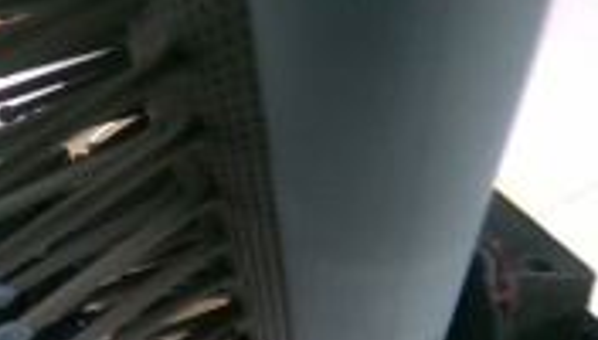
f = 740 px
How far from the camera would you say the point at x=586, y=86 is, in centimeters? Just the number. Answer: 36.3
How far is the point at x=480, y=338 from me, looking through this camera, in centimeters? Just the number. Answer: 8.6
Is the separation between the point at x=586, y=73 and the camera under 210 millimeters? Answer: No.
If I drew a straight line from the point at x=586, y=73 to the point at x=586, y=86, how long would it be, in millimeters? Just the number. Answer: 9
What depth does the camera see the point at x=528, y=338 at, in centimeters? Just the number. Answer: 8.5
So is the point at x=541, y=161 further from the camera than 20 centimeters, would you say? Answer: Yes.
